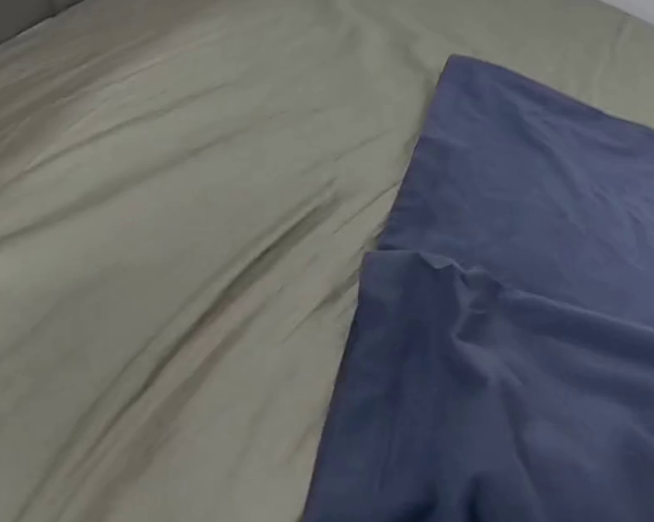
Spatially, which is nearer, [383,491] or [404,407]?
[383,491]

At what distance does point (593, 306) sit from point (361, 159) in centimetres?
15.0

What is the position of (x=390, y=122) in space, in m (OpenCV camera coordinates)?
(0.038, -0.091, 0.298)

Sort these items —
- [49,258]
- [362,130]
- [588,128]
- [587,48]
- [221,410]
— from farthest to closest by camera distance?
[587,48]
[588,128]
[362,130]
[49,258]
[221,410]

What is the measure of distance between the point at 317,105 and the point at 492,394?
22.1 cm

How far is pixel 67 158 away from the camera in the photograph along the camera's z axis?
0.858ft

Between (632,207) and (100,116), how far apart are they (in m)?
0.36

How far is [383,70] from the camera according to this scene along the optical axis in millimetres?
353

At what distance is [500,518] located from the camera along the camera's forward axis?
133 millimetres

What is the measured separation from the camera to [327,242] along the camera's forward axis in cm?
22.1

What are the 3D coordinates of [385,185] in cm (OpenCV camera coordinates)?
(3.1, -4.1, 25.3)

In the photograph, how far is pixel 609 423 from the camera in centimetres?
15.9

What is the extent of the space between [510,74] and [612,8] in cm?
62.6

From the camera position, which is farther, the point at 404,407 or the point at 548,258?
the point at 548,258

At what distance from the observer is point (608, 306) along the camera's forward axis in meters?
0.20

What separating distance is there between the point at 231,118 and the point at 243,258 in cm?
12.1

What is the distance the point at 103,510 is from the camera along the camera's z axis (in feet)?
0.44

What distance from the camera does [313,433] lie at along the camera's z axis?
6.22 inches

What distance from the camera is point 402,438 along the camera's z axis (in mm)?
154

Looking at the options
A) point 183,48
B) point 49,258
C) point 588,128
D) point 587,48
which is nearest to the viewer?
point 49,258

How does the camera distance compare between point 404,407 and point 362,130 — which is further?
point 362,130

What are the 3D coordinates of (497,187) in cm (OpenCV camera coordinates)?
(9.6, -4.4, 25.8)

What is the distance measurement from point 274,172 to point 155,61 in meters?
0.19
